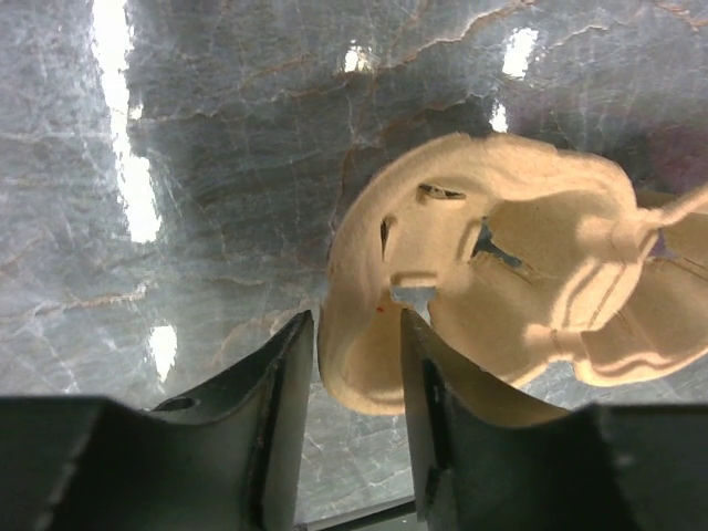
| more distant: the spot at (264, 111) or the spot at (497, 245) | the spot at (497, 245) |
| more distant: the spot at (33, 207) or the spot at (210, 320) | the spot at (210, 320) |
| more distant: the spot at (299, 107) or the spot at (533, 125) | the spot at (533, 125) |
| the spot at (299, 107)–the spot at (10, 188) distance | 3.3 inches |
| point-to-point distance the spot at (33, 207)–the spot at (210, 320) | 2.6 inches |
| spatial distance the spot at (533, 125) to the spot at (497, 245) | 1.8 inches |
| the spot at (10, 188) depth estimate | 4.7 inches |
